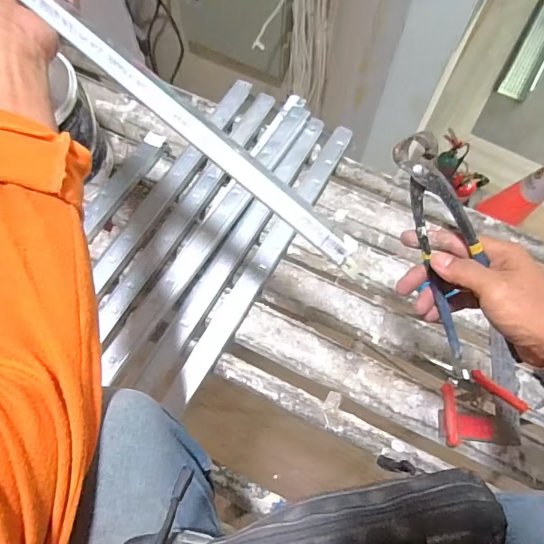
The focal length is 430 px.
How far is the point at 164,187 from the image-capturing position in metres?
0.828

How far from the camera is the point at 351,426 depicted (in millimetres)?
672

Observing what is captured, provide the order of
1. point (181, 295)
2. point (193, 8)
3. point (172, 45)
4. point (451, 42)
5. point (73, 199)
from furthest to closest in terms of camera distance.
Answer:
point (172, 45) → point (193, 8) → point (451, 42) → point (181, 295) → point (73, 199)

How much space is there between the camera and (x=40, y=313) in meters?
0.265

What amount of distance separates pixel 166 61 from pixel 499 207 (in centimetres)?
195.8

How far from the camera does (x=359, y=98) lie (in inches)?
71.59

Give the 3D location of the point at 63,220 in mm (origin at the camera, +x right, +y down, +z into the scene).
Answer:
(-145, -35, 306)

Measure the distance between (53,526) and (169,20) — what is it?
2.419 metres

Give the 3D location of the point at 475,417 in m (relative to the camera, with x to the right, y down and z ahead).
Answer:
(0.329, 0.236, 0.686)

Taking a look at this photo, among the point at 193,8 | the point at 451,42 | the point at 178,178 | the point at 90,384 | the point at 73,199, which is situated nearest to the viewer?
the point at 90,384

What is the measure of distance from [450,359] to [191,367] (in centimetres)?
43.2

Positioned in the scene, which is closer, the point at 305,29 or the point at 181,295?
the point at 181,295

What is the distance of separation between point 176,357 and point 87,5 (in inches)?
73.07

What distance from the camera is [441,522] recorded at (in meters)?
0.226

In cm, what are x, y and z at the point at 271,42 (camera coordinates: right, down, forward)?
(-0.2, -96.1, 191.8)

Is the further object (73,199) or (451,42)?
(451,42)

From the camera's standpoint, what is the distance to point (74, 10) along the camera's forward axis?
0.407 meters

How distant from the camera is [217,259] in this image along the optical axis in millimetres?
769

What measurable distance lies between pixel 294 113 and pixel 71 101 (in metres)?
0.405

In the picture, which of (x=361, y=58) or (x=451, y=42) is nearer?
(x=451, y=42)

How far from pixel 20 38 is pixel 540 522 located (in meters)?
0.516

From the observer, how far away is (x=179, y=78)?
8.246 feet

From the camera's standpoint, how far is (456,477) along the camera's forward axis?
0.819 feet
